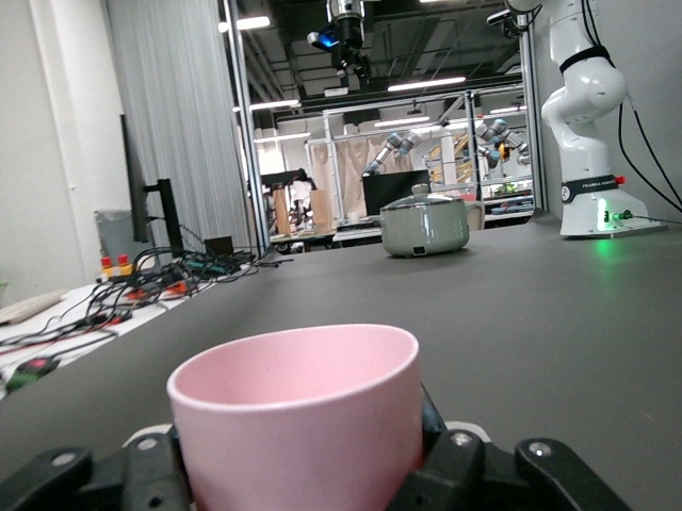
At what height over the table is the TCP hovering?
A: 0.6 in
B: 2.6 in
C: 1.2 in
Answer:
B
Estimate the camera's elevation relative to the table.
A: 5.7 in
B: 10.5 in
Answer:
A
